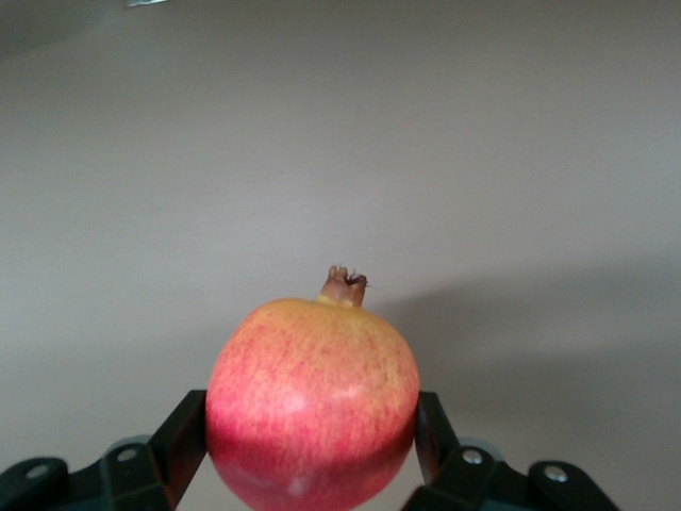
Q1. I need to know if the fruit at [312, 383] is closer than 5 cm to the camera.
a) Yes
b) No
A1. b

Q2. Which is at less depth: pixel [102, 62] or pixel [315, 385]?
a) pixel [102, 62]
b) pixel [315, 385]
A2. b

Q3. Pixel [71, 40] closer than 10 cm to the lens?
a) No
b) Yes
A3. a

Q4. How far is the fruit at [312, 383] away from pixel [116, 363]?
a) 37 cm
b) 54 cm
c) 25 cm
A4. c

Q5. how far pixel [100, 86] from pixel [315, 385]
a) 31 cm
b) 45 cm
A5. a

Q6. How far away does pixel [96, 359] sit from the point where this was shot?
a) 118 cm
b) 60 cm
c) 31 cm
d) 230 cm
A6. c

Q7. From the camera, how far is pixel [116, 363]?
a) 30 cm
b) 7 cm
c) 15 cm
A7. a

Q8. How far does pixel [196, 36] lie from the point of view of this shot?
a) 126 cm
b) 30 cm
c) 61 cm
A8. b

